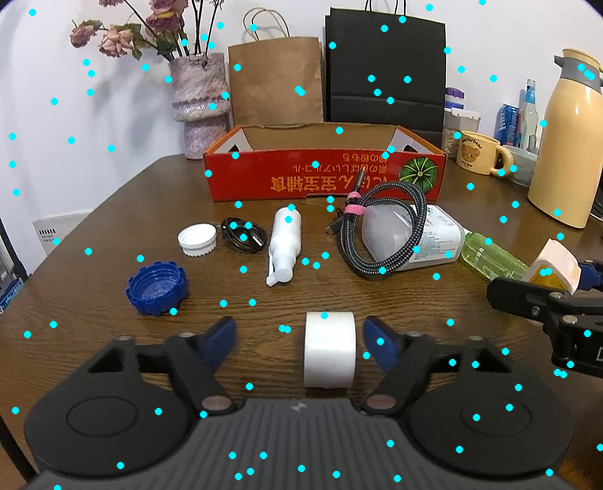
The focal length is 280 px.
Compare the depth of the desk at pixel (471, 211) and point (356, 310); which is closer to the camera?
point (356, 310)

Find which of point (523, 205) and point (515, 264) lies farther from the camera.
point (523, 205)

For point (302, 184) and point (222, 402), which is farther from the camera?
point (302, 184)

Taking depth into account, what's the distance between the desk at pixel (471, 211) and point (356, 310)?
27 cm

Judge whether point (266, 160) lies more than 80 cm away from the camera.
no

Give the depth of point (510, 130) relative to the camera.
56 cm

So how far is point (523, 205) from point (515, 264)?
28 cm

